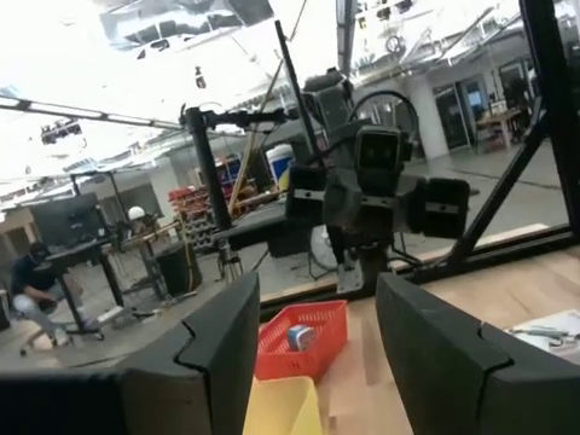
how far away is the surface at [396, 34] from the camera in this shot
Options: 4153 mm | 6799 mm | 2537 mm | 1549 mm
4153 mm
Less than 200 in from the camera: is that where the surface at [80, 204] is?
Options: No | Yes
Yes
